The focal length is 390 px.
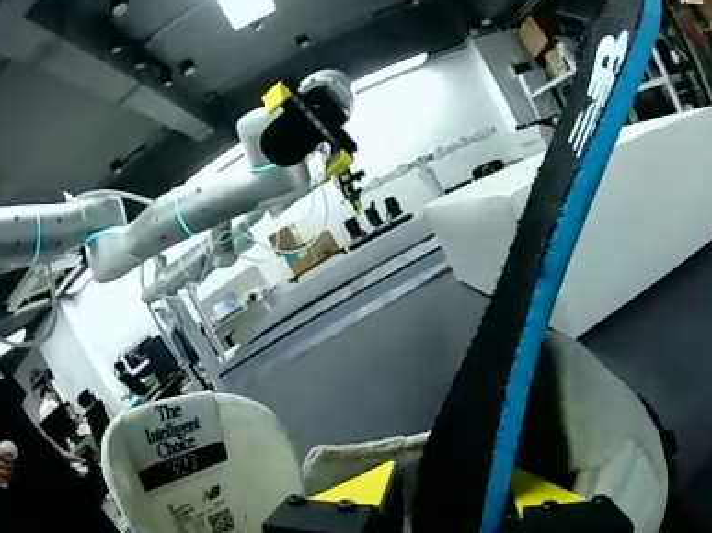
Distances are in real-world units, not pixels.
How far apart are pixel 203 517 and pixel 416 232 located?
5.372 feet

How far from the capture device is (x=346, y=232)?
14.824 ft

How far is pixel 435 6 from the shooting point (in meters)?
4.356

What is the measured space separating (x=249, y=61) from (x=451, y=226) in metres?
4.593

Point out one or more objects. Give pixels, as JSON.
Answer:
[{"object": "insole", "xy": [543, 239]}]

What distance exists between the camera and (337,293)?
4.402 ft

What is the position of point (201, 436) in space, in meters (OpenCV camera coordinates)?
(-0.063, 0.061, 0.131)

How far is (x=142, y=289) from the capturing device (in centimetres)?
177.1

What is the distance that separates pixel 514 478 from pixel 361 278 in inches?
50.37

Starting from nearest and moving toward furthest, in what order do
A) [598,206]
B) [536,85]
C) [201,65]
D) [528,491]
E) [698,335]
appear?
[528,491] < [698,335] < [598,206] < [201,65] < [536,85]

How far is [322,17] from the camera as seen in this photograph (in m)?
3.893

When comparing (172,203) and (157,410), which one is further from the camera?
(172,203)

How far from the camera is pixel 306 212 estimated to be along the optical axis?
183.85 inches

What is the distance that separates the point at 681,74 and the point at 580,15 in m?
0.970

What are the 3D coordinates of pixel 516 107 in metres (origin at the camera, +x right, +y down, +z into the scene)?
(1.932, -2.143, 4.427)

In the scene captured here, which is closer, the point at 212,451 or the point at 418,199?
the point at 212,451

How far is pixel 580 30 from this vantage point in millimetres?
2638

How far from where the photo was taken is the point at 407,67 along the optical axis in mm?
4435
